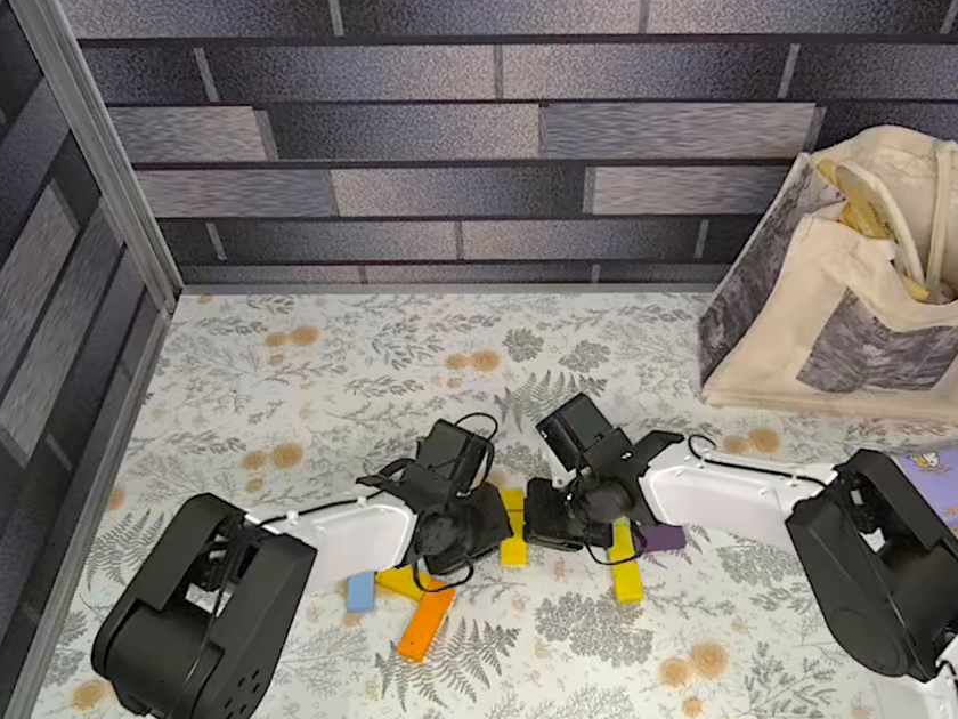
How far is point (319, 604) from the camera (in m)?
0.926
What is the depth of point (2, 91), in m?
0.892
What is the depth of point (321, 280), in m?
1.271
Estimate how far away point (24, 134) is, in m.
0.925
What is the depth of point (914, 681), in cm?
56.1
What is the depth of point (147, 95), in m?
1.025
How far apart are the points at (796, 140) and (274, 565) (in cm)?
88.6
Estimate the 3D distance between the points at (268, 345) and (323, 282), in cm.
14.8
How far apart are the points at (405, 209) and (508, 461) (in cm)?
39.5
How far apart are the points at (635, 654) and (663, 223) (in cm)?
60.6
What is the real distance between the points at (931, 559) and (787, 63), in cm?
67.2
